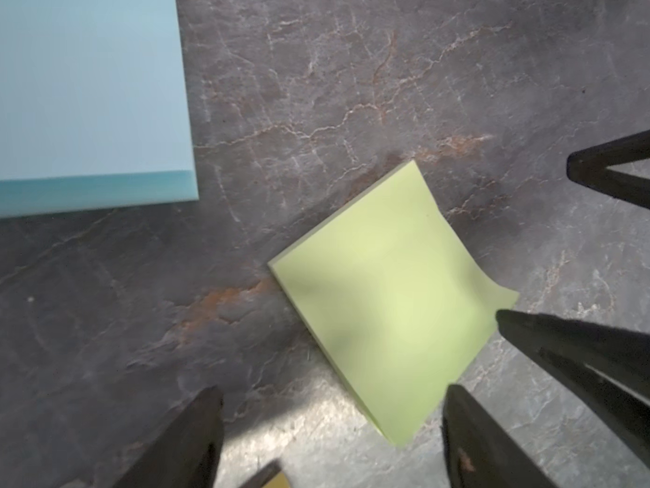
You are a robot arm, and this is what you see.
Depth reading at the surface at x=472, y=147? Answer: 0.165 m
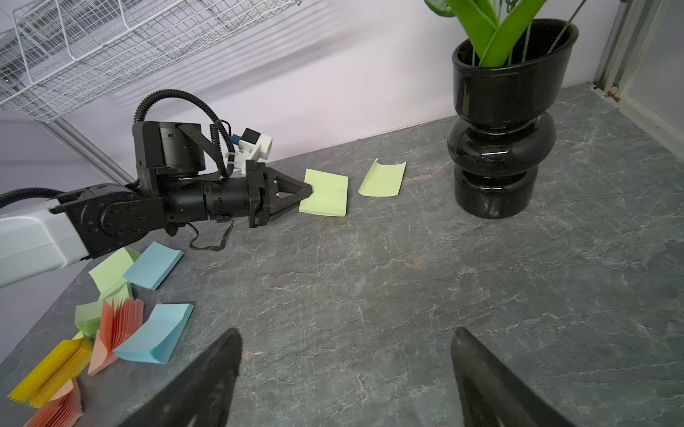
Depth reading at the surface at x=282, y=409? Answer: 0.249 m
